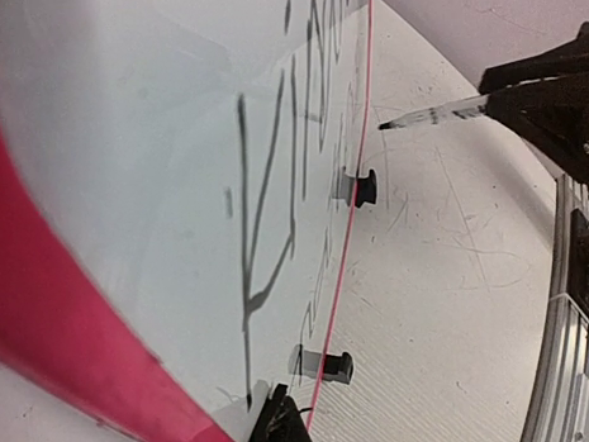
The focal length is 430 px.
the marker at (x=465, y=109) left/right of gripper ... right
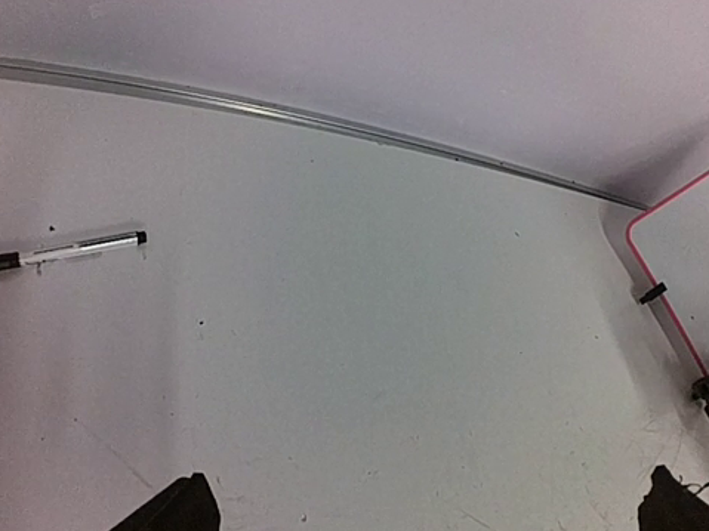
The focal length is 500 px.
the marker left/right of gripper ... left
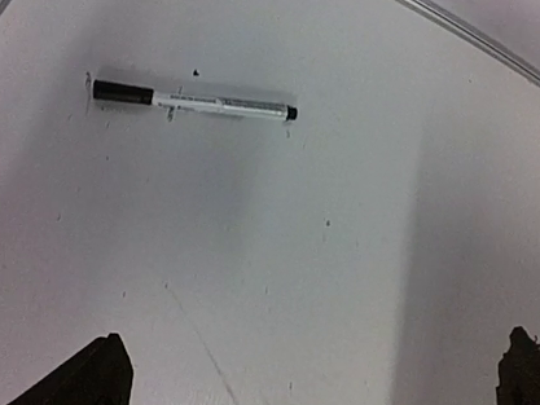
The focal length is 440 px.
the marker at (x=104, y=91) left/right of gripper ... left
